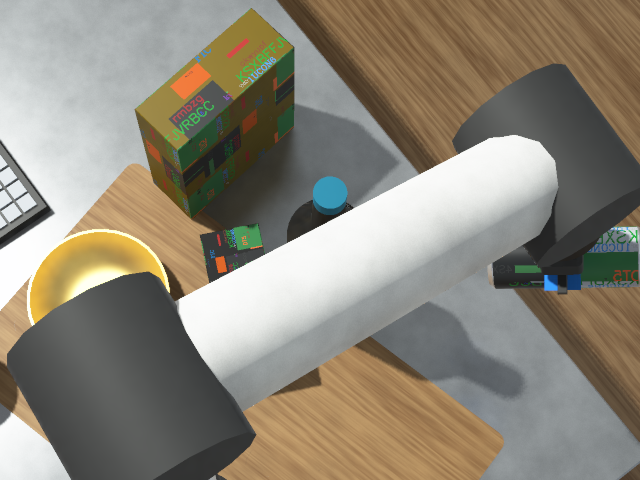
Report the depth value at the box at (219, 113).
A) 1.34 m
B) 6.01 m
C) 2.84 m
A) 1.34 m

Find the depth of the surface at (244, 241).
A) 2.93 m
B) 1.44 m
C) 12.13 m
D) 5.96 m
B) 1.44 m

how far past the surface at (207, 437) is the surface at (523, 237), depth-wise
A) 0.20 m
B) 0.32 m
A) 0.20 m

